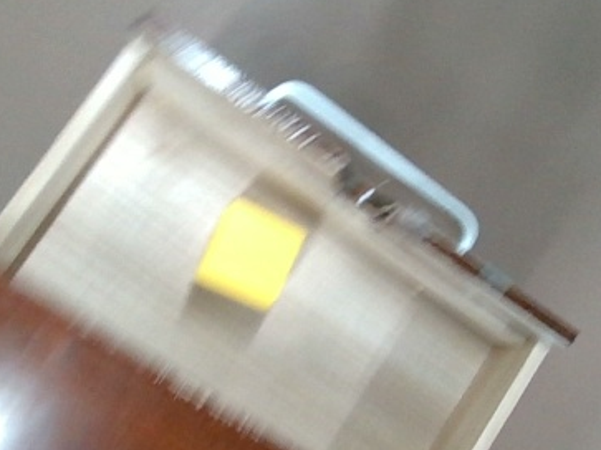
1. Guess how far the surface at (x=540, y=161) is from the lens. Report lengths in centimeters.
60 cm.
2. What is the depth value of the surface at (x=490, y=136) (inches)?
23 in.
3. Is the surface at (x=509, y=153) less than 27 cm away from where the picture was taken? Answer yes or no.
No.
